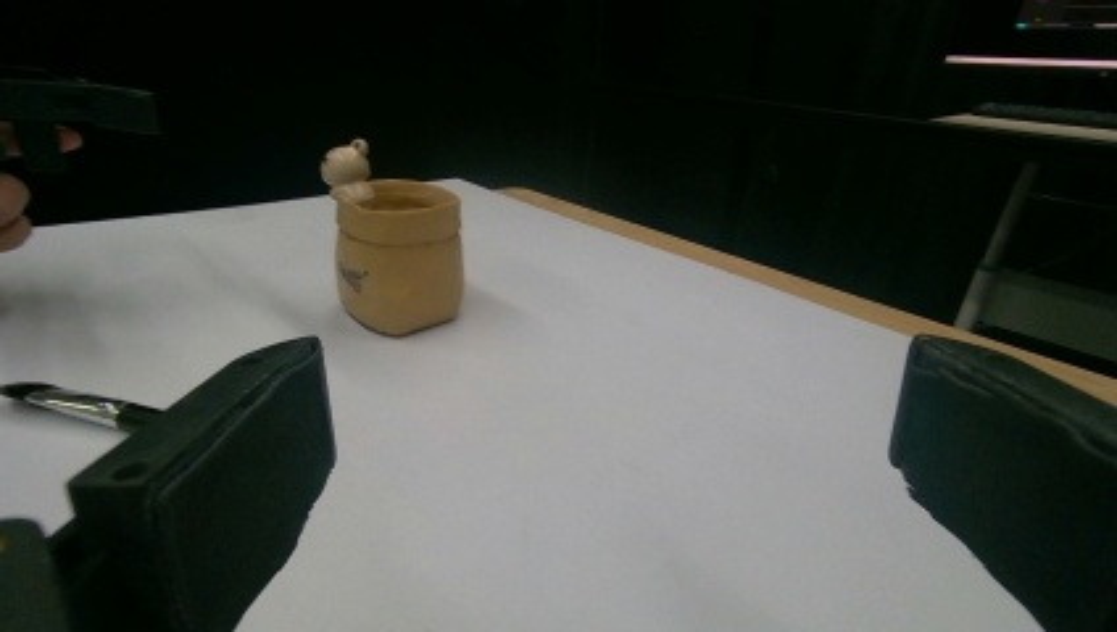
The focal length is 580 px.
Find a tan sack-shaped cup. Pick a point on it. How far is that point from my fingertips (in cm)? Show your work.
Where the fingertips would meet: pixel (602, 349), depth: about 11.2 cm
Tan sack-shaped cup: pixel (401, 275), depth: about 32.7 cm
Forward = object depth - fingertip depth = 32.7 - 11.2 = 21.5 cm
Right of the fingertips: about -9.8 cm
Down from the fingertips: about -3.0 cm
Straight-line distance = sqrt(forward^2 + right^2 + down^2) = sqrt(21.5^2 + (-9.8)^2 + (-3.0)^2) = 23.8 cm
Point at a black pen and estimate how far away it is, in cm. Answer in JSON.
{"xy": [114, 414], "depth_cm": 24.6}
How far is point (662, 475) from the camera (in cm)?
24.7
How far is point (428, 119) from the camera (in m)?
1.215
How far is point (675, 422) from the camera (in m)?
0.282
